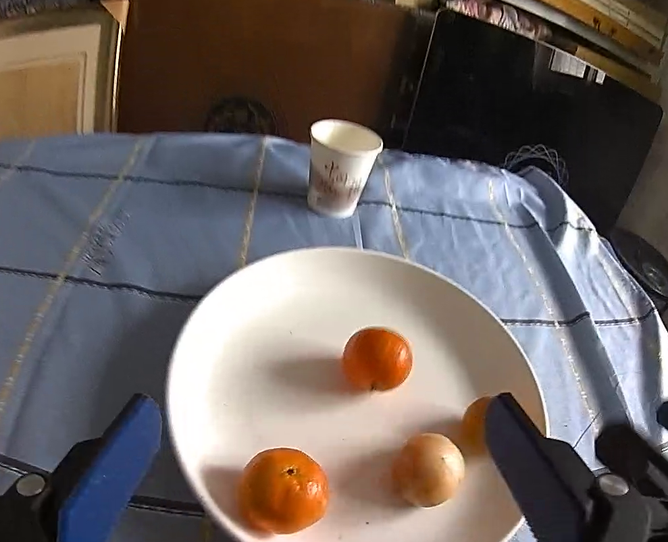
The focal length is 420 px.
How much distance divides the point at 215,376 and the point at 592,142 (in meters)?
1.44

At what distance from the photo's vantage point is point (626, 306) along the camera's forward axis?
42.1cm

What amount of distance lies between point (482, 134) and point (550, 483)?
1.25 meters

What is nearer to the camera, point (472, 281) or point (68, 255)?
point (68, 255)

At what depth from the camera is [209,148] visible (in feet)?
1.57

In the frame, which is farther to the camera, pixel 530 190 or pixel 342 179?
pixel 530 190

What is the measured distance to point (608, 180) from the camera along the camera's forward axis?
1272 mm

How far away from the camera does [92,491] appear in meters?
0.07

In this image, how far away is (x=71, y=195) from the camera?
1.232ft

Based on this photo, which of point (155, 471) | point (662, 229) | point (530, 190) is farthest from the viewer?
point (662, 229)

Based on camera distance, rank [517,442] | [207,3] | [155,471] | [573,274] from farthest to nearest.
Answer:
[207,3]
[573,274]
[155,471]
[517,442]

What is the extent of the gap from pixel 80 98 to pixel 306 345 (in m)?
1.10

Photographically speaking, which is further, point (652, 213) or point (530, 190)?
point (652, 213)

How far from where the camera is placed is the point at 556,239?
0.49 meters

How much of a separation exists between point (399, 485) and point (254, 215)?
290 mm

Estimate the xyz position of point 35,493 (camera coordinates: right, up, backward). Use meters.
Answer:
(-0.059, -0.043, -0.057)

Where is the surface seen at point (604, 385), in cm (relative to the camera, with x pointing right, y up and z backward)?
(25.7, -10.5, -32.1)

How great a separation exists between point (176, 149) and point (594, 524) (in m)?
0.51

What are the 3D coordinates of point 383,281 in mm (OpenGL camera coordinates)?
(41, -8, -341)

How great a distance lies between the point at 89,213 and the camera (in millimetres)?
362

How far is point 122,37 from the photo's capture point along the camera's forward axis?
92.0cm

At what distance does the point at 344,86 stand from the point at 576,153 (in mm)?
812

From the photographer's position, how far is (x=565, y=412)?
0.30 metres
